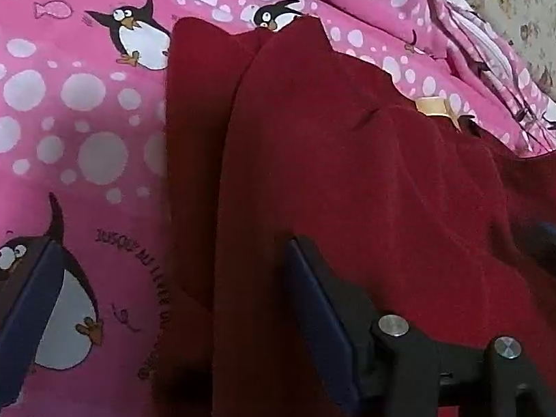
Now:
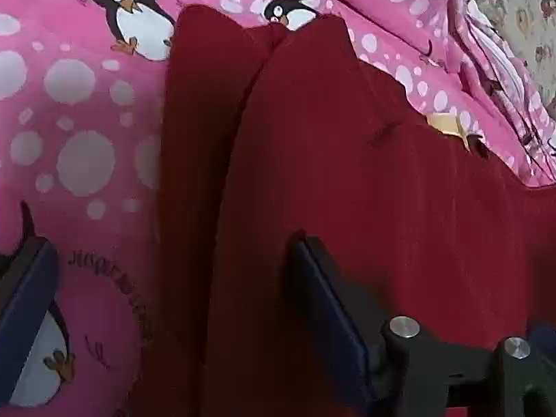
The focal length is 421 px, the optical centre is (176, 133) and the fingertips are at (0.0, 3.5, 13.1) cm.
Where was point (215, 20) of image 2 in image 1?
[205, 30]
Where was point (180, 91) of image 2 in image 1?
[178, 93]
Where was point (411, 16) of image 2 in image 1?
[392, 9]
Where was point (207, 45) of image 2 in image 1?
[198, 54]
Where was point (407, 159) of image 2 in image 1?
[388, 141]
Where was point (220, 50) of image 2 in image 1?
[211, 57]
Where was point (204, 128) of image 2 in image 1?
[201, 122]
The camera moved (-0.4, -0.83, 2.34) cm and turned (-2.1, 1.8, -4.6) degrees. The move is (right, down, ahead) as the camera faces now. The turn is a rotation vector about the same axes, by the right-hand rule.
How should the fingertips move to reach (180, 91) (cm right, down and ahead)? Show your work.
Same point in image 1: (178, 93)
Lens distortion: small
Corrected for the turn = (178, 93) rotated by (2.1, -1.8, 4.6) degrees = (169, 77)
Disparity in y = 77 − 91 = -14 px
Pixels from centre = 77 − 133 = -56 px
Depth = (focal length × move down − pixels from centre × move ahead) / disparity = (421 × (-0.83) − (-56) × 2.34) / (-14) = (-349.43 − (-131.04)) / (-14) = -218.39 / (-14) = 15.6 cm
Right of the camera = (x − centre x) × depth / focal length = (180 − 176) × 15.6 / 421 = 0.1 cm
Down from the camera = (y − centre y) × depth / focal length = (91 − 133) × 15.6 / 421 = -1.6 cm
Offset = (right, down, depth) − fingertips = (0.1, -1.6, 15.6) − (0.0, 3.5, 13.1) = (0.1, -5.1, 2.5) cm
Would closing now pinch that exact spot? no
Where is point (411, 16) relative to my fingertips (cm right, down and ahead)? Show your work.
Same point in image 1: (392, 9)
Lens distortion: too large to triangulate
Depth ≈ 26.4 cm
Right of the camera ≈ 17.1 cm
Down from the camera ≈ -8.5 cm
Offset = (right, down, depth) − fingertips = (17.1, -8.5, 26.4) − (0.0, 3.5, 13.1) = (17.1, -12.0, 13.3) cm
Would closing now pinch that exact spot? no
